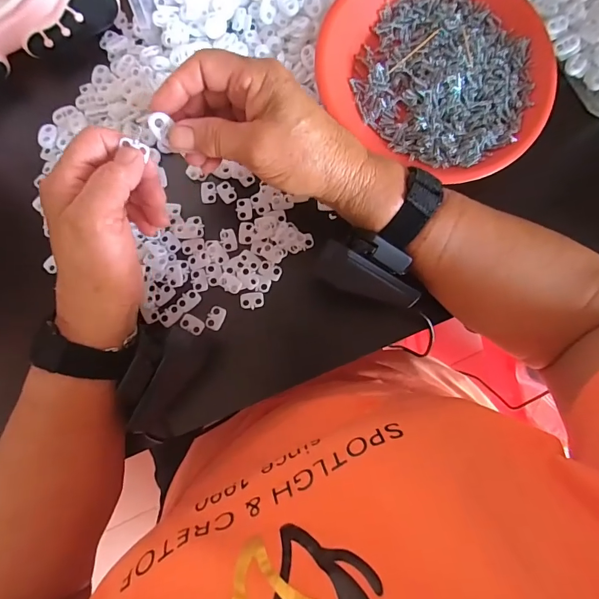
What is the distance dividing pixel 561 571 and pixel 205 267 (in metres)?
0.273

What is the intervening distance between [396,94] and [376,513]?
1.033 feet

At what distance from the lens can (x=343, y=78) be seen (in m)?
0.338

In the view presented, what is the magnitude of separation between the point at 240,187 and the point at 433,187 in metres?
0.158

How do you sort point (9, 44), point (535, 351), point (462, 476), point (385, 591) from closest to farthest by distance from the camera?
1. point (385, 591)
2. point (462, 476)
3. point (535, 351)
4. point (9, 44)

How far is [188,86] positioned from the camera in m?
0.237

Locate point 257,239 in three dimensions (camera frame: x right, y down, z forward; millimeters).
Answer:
(-36, -50, 331)

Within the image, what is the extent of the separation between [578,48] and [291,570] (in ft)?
1.490

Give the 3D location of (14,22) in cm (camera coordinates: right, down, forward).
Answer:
(-23.0, -22.4, 30.5)

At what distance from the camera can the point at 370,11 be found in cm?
33.8

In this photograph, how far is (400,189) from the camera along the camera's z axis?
9.97 inches

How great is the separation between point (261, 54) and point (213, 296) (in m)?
0.213

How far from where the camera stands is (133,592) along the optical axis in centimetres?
20.9

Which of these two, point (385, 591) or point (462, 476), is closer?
point (385, 591)

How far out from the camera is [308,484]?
22.4 centimetres

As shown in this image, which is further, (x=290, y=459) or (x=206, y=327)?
(x=206, y=327)

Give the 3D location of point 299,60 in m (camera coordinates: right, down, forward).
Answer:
(-0.001, -0.206, 0.335)

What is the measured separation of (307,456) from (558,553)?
0.123 meters

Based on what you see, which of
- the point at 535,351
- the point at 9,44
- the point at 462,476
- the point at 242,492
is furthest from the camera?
the point at 9,44

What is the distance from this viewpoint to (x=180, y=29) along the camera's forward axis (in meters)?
0.327

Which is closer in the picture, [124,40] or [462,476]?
[462,476]

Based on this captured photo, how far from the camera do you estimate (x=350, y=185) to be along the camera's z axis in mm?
251

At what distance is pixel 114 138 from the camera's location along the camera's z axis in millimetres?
239
